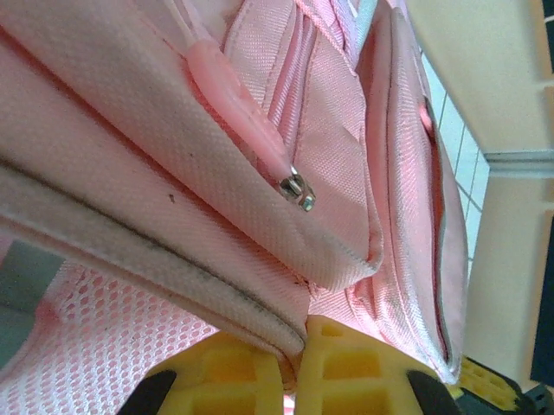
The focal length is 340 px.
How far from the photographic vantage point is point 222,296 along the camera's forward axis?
67mm

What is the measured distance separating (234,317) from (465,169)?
624 millimetres

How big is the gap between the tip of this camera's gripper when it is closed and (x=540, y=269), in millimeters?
749

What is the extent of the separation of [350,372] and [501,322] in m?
0.74

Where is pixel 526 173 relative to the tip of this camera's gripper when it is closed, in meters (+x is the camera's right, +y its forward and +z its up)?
(0.513, 0.600, 0.108)

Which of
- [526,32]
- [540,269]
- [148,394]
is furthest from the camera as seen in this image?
[540,269]

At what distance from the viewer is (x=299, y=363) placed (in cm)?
6.9

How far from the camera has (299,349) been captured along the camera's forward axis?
7.2 cm

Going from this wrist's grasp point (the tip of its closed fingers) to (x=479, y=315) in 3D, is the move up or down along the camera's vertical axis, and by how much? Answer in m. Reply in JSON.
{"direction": "down", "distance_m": 0.178}

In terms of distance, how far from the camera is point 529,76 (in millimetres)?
474

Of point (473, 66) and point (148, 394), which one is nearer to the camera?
point (148, 394)

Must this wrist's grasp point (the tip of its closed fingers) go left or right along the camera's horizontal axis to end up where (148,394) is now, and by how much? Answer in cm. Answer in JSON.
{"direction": "left", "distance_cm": 2.2}

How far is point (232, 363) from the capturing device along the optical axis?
71mm

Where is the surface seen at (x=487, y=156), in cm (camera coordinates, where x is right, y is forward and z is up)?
(45.3, 72.4, 11.4)

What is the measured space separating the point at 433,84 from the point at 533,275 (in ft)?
1.48

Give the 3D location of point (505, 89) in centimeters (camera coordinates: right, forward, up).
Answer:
(34.7, 51.1, 18.1)

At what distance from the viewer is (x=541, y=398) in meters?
0.25

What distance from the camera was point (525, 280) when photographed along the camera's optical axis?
0.65 metres

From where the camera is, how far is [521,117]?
0.57 m

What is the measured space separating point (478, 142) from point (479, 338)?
0.38 m

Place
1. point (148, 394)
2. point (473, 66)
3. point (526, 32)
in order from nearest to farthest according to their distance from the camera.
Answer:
point (148, 394) < point (526, 32) < point (473, 66)

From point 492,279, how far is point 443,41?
486 millimetres

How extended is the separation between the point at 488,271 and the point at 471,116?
1.045 feet

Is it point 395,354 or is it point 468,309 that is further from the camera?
point 468,309

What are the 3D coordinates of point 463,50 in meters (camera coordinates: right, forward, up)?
(0.251, 0.453, 0.213)

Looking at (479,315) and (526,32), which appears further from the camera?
(479,315)

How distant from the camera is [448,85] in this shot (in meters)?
0.53
